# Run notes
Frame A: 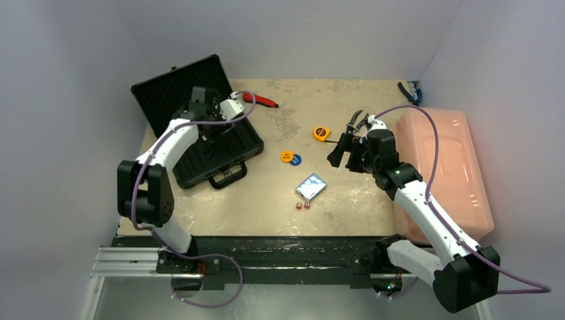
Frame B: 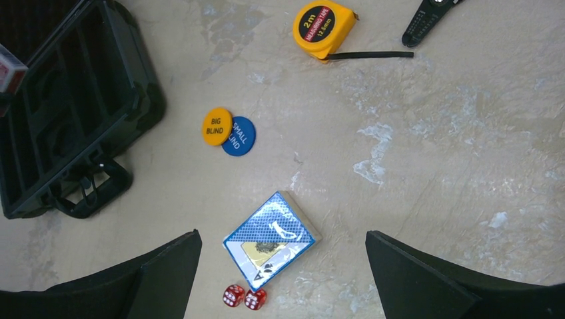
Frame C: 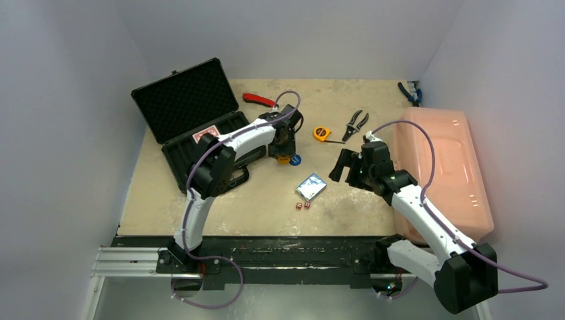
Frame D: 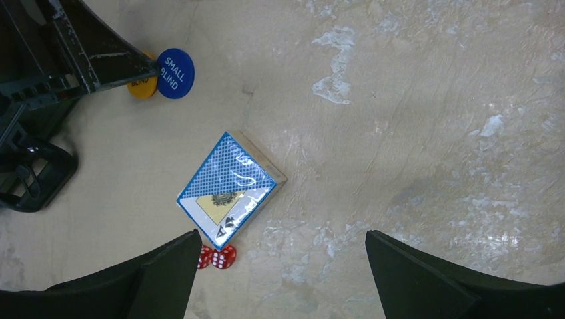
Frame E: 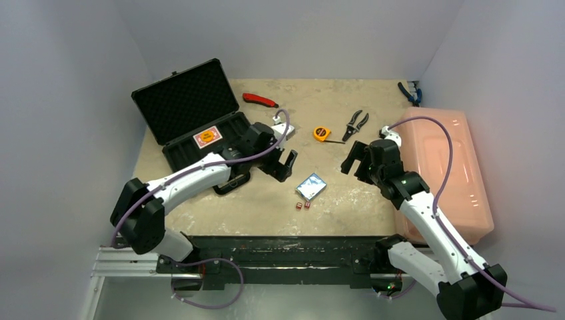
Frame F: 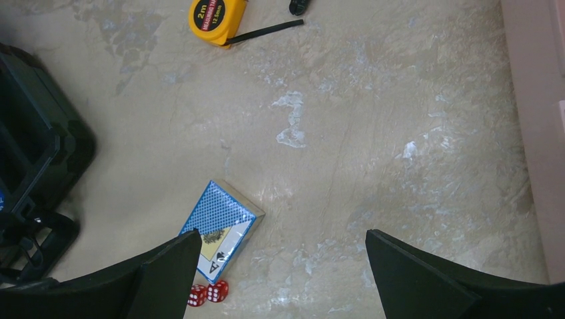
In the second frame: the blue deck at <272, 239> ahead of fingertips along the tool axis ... 8.5 cm
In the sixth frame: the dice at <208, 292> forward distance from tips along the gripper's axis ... 5.2 cm
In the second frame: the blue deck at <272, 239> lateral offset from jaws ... 1.3 cm left
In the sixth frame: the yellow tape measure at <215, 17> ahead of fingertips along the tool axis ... 24.8 cm
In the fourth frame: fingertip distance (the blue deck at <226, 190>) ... 11.9 cm
